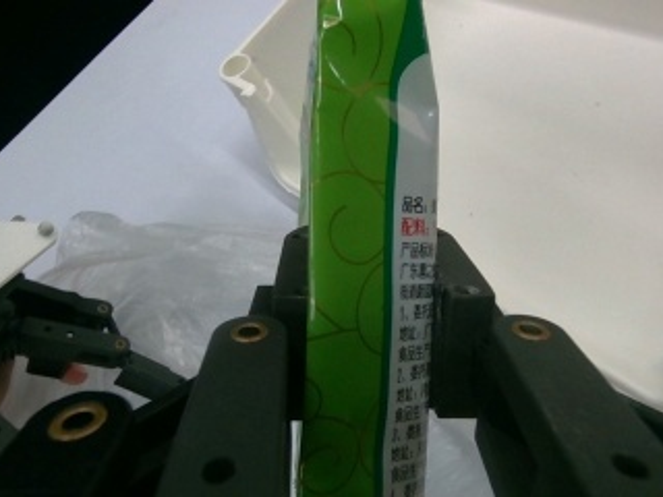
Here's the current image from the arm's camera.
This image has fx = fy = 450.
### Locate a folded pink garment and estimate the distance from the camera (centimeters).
not found

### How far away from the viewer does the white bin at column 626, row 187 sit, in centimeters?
22.9cm

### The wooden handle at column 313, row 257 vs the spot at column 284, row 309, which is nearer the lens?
no wooden handle in this image

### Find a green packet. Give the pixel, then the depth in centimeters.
column 365, row 208, 7.6cm

